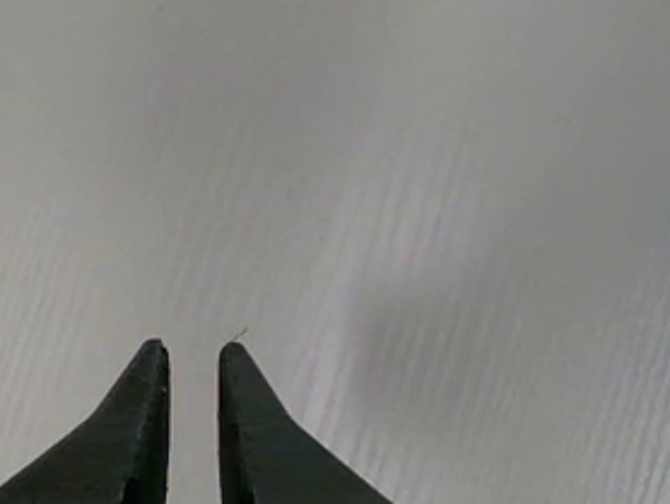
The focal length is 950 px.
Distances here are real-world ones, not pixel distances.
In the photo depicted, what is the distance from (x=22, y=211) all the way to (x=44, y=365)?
5.0 centimetres

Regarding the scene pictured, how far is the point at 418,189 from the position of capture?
272mm

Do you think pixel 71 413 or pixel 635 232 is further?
pixel 71 413

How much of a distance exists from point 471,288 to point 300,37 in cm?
8.7

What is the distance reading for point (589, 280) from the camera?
26.5 centimetres

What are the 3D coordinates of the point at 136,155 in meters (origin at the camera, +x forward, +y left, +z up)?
(0.286, 0.062, 0.030)

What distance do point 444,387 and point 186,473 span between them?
0.268 feet

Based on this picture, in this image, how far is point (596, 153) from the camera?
26.4 cm

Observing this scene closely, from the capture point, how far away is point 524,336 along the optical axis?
26.8 cm

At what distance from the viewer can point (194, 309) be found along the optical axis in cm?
28.3

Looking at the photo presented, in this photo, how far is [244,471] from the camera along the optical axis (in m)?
0.093

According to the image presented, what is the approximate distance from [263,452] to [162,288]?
0.193 meters

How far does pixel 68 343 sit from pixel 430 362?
0.366 feet

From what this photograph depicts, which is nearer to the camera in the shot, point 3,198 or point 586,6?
point 586,6

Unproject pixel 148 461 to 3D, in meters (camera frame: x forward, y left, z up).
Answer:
(0.103, 0.021, -0.023)

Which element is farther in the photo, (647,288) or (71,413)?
(71,413)

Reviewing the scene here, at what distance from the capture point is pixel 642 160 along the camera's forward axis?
263mm

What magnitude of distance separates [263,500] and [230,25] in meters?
0.218

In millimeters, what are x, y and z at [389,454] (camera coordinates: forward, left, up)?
(274, -15, -58)

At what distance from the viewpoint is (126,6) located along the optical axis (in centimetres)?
28.6

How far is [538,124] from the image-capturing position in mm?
267
